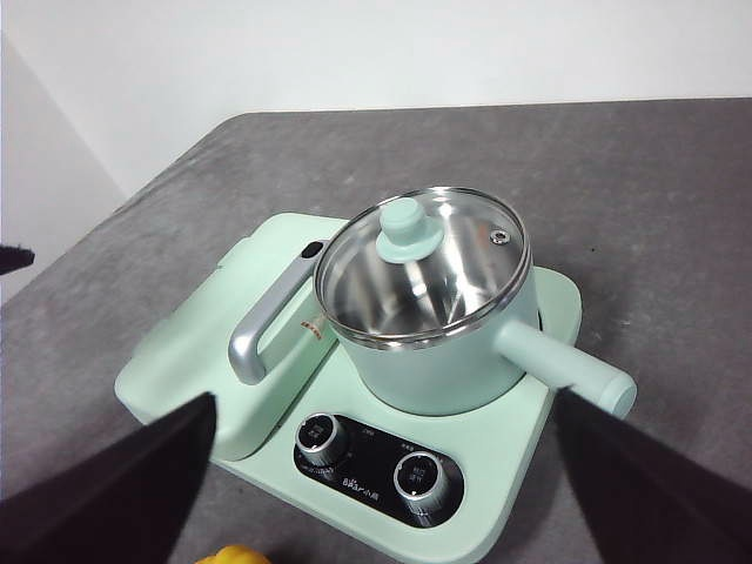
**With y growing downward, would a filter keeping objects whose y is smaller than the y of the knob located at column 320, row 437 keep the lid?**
Yes.

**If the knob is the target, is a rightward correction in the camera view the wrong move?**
Yes.

